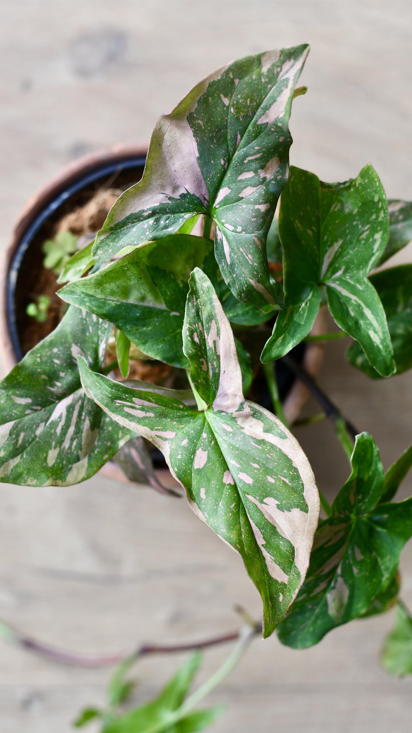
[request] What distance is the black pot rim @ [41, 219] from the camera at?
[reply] 13.9 inches.
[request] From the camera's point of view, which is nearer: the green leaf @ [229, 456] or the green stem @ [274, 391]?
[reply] The green leaf.
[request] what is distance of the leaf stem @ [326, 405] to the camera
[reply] 13.4 inches.
